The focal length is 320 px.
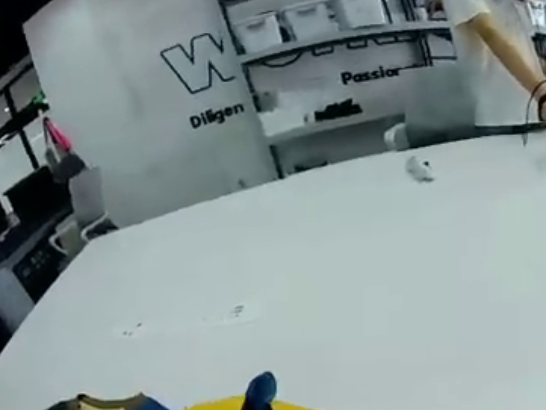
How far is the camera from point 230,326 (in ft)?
1.531

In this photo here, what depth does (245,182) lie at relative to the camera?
2.763 meters

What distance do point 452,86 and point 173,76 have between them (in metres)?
2.072

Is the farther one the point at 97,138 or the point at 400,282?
the point at 97,138

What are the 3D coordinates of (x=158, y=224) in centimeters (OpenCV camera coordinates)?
(-38.2, 5.9, 101.5)

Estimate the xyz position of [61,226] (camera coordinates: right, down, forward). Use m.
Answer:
(-1.659, 0.111, 2.115)

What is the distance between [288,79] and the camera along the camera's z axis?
2438 millimetres

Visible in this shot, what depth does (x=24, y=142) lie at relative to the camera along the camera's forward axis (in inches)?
112.56

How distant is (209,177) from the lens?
2.733m

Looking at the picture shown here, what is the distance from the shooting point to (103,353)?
1.562 ft

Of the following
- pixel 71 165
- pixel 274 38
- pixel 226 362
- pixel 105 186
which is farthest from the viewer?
pixel 105 186

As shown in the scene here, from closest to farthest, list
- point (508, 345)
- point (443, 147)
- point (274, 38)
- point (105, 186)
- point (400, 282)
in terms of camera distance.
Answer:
point (508, 345), point (400, 282), point (443, 147), point (274, 38), point (105, 186)

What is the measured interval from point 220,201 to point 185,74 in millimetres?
1839

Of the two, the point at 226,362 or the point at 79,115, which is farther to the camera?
the point at 79,115

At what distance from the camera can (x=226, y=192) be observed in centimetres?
279.1

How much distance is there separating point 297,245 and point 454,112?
1.681 metres

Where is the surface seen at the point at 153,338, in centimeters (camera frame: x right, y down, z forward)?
(-20.5, 22.4, 48.4)

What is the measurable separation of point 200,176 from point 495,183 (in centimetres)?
239.3

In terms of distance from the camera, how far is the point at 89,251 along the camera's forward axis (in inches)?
39.68

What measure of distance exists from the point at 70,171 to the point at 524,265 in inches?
109.98

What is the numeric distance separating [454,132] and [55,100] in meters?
3.030

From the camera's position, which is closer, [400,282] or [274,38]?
[400,282]

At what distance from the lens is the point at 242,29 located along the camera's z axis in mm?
1813
